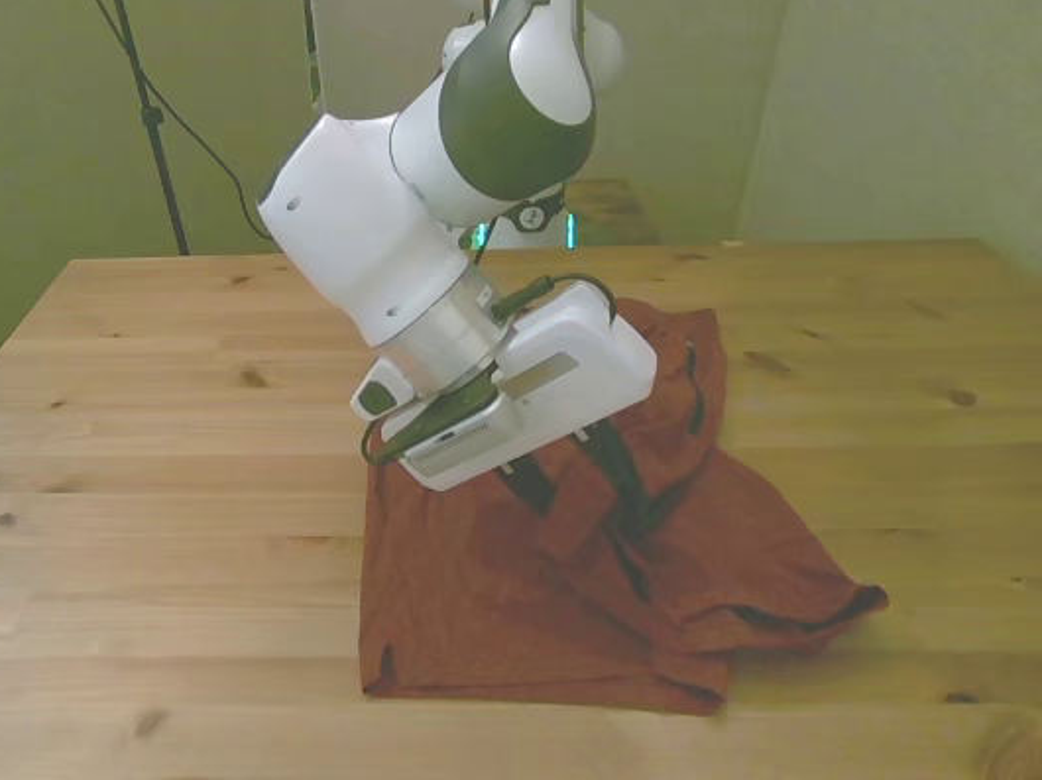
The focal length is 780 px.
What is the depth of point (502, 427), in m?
0.52
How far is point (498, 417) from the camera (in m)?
0.52
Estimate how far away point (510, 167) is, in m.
0.45
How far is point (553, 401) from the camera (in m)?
0.49
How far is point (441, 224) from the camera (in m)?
0.52
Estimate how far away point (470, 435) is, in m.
0.53
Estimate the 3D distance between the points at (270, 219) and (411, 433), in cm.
18.6
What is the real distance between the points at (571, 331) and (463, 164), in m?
0.12
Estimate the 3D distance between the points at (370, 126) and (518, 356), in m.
0.18
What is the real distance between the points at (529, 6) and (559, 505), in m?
0.34
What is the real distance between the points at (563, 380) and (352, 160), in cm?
18.6
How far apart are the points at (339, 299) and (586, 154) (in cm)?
17.5
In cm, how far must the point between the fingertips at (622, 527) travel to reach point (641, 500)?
4.3
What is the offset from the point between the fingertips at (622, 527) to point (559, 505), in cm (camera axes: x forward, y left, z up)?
0.4, 4.4, 1.4
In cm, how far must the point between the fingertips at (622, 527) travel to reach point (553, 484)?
5.6
